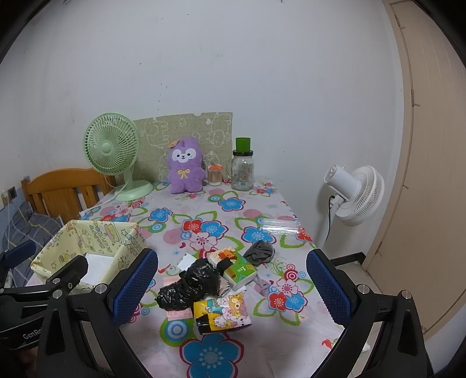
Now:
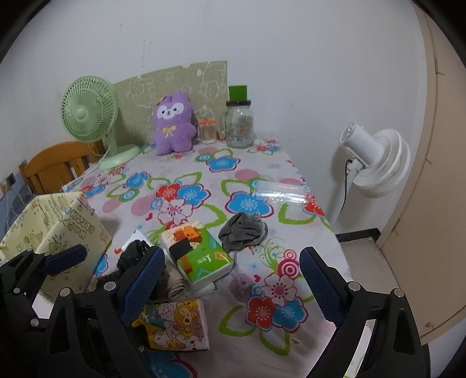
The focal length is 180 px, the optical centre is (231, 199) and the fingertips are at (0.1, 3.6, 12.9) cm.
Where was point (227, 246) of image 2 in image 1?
[250, 262]
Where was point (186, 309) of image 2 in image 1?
[235, 298]
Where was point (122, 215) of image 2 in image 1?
[156, 243]
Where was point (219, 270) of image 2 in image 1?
[250, 276]
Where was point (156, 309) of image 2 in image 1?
[215, 302]
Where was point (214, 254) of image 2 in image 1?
[246, 266]
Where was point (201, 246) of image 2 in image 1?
[237, 261]
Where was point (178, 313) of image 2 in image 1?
[231, 301]
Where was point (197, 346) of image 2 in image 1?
[244, 322]
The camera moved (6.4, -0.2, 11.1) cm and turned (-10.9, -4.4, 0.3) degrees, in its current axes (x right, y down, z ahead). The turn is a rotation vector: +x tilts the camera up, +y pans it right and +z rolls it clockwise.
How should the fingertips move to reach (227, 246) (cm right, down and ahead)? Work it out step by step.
Same point in image 1: (250, 262)
Lens distortion: small
Corrected for the turn = (250, 262) rotated by (10.9, 4.4, -0.3) degrees = (263, 226)
Disparity in x = 263 − 227 = 36 px
Pixels from centre = 263 − 231 = 32 px
Depth = (focal length × move right − pixels from centre × move ahead) / disparity = (180 × 6.4 − 32 × 11.1) / 36 = (1152 − 355.2) / 36 = 796.8 / 36 = 22.1 cm
Right of the camera ≈ -0.4 cm
Down from the camera ≈ 6.0 cm
From the fingertips = (right, down, depth) − fingertips = (-0.4, 6.0, 22.1) − (0.1, 3.6, 12.9) = (-0.5, 2.4, 9.2) cm
Between the fingers? no
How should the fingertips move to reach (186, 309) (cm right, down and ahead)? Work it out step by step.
Same point in image 1: (235, 298)
Lens distortion: too large to triangulate
Depth by eye ≈ 13.3 cm
Right of the camera ≈ -3.9 cm
Down from the camera ≈ 9.7 cm
From the fingertips = (right, down, depth) − fingertips = (-3.9, 9.7, 13.3) − (0.1, 3.6, 12.9) = (-4.0, 6.1, 0.4) cm
Between the fingers? no
